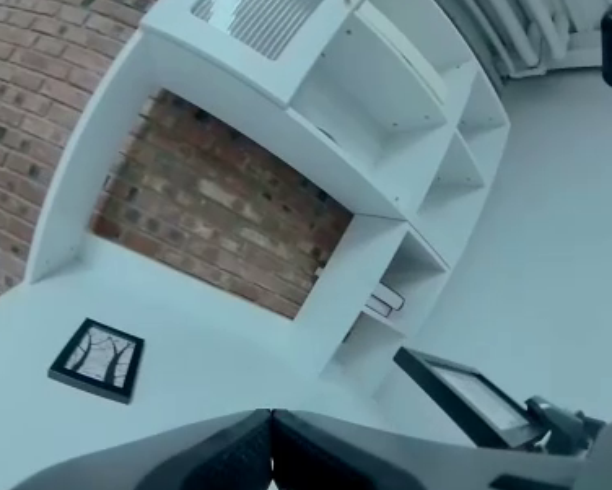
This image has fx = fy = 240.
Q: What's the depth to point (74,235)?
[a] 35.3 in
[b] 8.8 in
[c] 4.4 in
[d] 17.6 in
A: d
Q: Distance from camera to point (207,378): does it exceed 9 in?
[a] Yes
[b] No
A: a
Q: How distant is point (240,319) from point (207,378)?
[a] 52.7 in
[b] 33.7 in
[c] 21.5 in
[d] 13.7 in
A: d
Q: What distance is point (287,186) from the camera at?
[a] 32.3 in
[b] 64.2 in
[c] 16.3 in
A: a
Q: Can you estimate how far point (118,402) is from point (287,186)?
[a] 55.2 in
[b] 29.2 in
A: b
